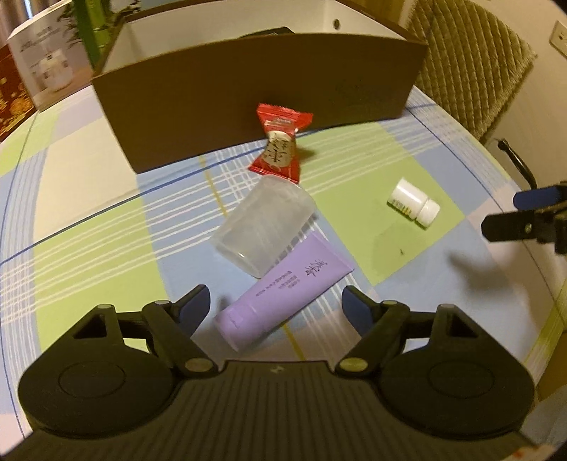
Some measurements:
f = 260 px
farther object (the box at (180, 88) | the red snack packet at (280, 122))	red snack packet
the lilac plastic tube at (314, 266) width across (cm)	3
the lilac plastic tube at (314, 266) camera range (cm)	19
